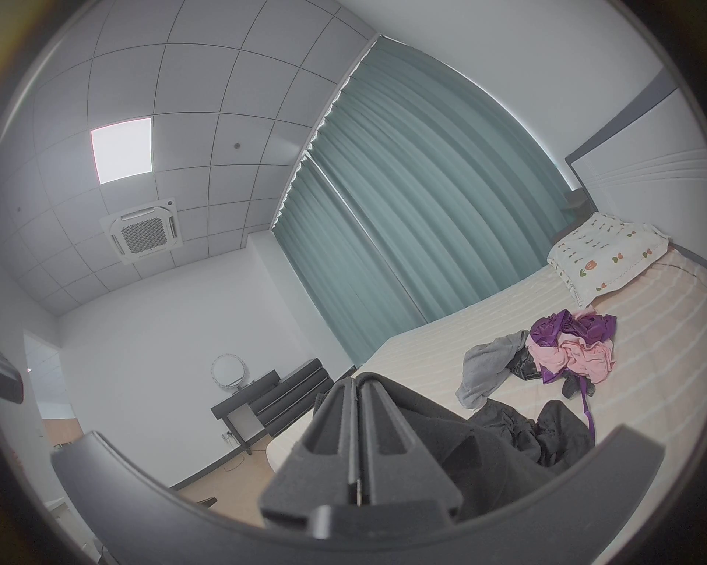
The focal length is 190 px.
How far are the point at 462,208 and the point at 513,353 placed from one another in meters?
1.289

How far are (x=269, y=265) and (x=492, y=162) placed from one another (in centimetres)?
318.6

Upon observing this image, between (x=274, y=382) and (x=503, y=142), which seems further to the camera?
(x=274, y=382)

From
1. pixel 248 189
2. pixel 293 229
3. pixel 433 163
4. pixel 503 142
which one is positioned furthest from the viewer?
pixel 293 229

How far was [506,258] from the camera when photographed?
1.257 metres

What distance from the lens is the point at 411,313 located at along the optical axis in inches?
79.51

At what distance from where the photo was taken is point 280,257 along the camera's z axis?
3.206 m

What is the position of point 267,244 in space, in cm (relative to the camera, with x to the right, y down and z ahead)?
(-150.7, -68.4, 318.3)

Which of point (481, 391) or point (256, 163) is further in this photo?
point (256, 163)

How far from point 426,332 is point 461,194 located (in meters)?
1.138

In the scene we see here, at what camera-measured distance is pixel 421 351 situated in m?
1.114

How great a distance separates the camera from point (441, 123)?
1.188 m

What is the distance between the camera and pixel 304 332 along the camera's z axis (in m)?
2.859

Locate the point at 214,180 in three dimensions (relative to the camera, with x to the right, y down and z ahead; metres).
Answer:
(-1.601, -1.186, 1.748)

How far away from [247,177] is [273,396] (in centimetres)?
286.4

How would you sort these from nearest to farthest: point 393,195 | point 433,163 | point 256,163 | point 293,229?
point 433,163
point 393,195
point 256,163
point 293,229

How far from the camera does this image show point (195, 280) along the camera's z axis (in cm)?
256.9

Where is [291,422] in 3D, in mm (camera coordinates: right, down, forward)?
(-819, 1869, 2150)

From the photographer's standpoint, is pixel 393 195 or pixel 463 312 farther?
pixel 393 195

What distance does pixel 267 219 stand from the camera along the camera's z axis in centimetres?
305.2

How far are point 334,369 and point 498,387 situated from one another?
2709 millimetres

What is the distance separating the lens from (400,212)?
1726mm

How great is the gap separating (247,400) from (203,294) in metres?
1.772
